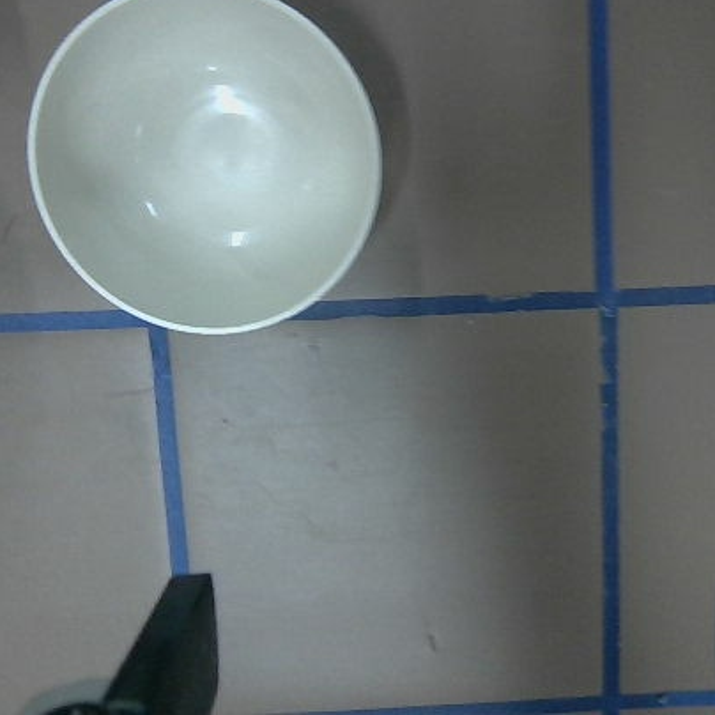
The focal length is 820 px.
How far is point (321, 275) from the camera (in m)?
0.381
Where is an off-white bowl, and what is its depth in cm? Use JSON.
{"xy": [206, 144], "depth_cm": 41.8}
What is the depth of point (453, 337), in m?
0.439
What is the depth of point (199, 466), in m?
0.447
